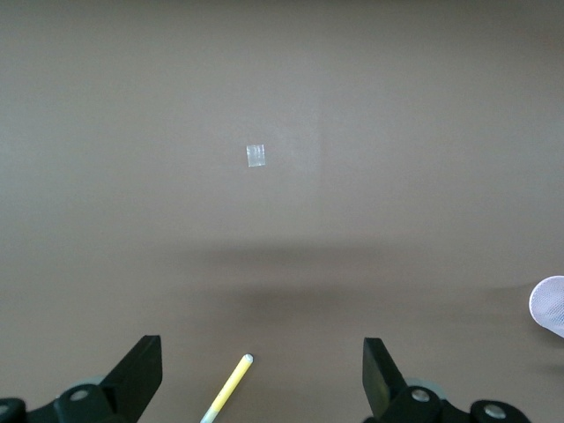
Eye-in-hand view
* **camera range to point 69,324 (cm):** 51.0
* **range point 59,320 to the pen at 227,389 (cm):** 27.4
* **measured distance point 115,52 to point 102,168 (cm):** 16.3
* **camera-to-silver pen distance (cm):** no silver pen in this image
